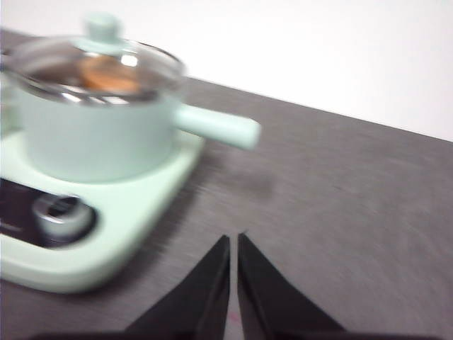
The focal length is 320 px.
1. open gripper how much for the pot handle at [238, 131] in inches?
Looks like 1.0 in.
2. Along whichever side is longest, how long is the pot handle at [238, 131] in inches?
I make the pot handle at [238, 131] about 3.3 in.
